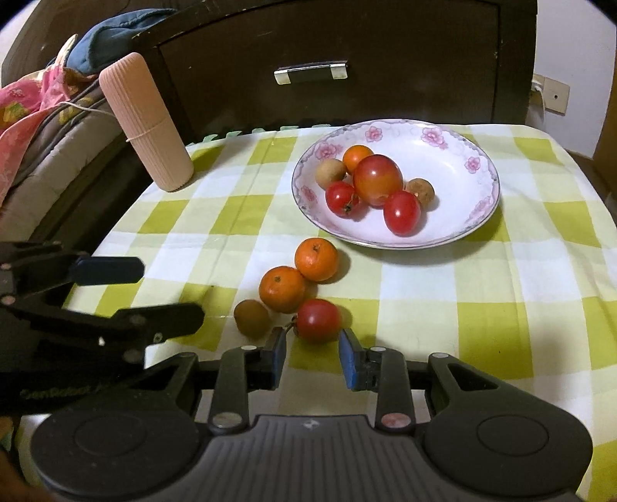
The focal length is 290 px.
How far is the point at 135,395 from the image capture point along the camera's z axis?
59mm

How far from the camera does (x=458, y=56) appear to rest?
227mm

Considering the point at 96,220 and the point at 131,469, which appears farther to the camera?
the point at 96,220

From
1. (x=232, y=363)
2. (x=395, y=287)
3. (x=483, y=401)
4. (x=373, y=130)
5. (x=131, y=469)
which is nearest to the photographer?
(x=131, y=469)

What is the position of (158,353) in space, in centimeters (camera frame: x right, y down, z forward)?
(-12.6, 6.9, 20.7)

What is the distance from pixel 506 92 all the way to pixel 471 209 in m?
0.195

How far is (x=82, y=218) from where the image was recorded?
302 mm

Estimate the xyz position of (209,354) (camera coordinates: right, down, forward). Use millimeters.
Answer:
(-75, 64, 200)

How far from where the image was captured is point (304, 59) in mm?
287

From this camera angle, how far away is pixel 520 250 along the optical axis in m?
0.192

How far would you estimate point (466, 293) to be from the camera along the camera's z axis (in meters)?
0.186

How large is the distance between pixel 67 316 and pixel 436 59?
0.386m

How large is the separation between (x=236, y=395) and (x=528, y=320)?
19.7cm

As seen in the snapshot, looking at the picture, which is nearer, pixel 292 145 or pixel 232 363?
pixel 232 363

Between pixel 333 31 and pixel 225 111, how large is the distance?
20.2 cm

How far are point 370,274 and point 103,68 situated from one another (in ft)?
1.638

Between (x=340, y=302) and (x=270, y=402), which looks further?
(x=340, y=302)

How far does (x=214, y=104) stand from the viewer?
1.204 ft

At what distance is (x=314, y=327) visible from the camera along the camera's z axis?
17.9 cm

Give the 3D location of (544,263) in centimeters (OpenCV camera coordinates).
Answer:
(19.1, -0.5, 17.7)

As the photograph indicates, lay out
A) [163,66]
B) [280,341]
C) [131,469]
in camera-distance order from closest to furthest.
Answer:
[131,469], [280,341], [163,66]

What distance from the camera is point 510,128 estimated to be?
0.265 metres

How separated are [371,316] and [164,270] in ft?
0.659
